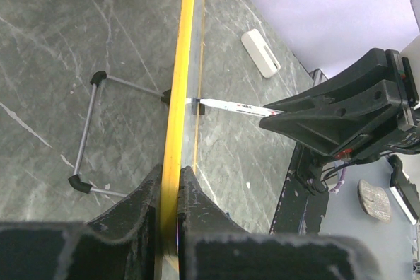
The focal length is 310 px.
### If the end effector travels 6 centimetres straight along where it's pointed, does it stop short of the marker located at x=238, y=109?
Yes.

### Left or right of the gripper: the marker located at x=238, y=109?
Right.

